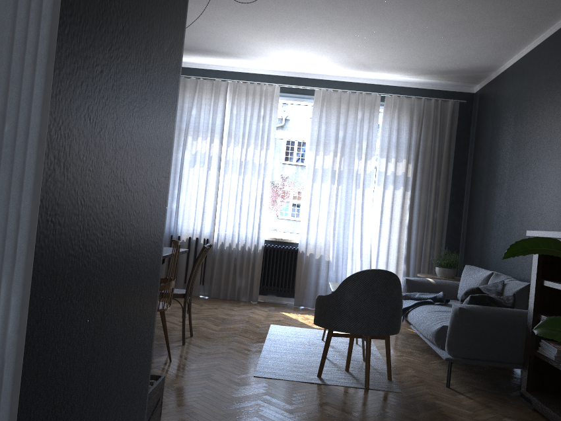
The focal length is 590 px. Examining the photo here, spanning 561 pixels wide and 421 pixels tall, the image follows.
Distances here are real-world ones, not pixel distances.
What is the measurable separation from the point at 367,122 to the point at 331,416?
4.78 metres

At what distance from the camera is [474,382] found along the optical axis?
4.40 m

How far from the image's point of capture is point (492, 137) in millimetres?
6607

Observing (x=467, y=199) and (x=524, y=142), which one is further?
(x=467, y=199)

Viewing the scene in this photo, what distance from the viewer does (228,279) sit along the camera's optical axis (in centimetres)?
744

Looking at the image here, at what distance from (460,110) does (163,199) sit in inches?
248

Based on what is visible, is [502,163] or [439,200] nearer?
[502,163]

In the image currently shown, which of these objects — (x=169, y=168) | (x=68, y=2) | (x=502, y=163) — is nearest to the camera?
(x=68, y=2)

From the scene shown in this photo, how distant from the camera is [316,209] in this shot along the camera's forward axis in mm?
7420

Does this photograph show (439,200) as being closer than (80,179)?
No

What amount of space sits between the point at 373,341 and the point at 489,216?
2015mm

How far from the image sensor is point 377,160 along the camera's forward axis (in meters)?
7.42

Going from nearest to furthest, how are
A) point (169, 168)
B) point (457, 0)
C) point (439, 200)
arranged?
1. point (169, 168)
2. point (457, 0)
3. point (439, 200)

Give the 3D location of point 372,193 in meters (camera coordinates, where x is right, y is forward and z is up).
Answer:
(1.16, 7.39, 0.22)

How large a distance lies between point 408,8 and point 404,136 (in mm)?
2516

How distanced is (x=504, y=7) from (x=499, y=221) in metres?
2.23

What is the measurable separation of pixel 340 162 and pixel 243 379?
4008 mm

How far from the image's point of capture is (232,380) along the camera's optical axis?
12.6 ft

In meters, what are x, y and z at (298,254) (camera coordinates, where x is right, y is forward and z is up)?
(0.23, 7.42, -0.56)

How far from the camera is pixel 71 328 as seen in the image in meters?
1.28

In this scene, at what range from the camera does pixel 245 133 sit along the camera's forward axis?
24.4 ft

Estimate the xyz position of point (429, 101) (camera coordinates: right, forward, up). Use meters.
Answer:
(1.89, 7.38, 1.38)

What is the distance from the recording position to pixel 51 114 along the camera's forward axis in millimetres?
1081
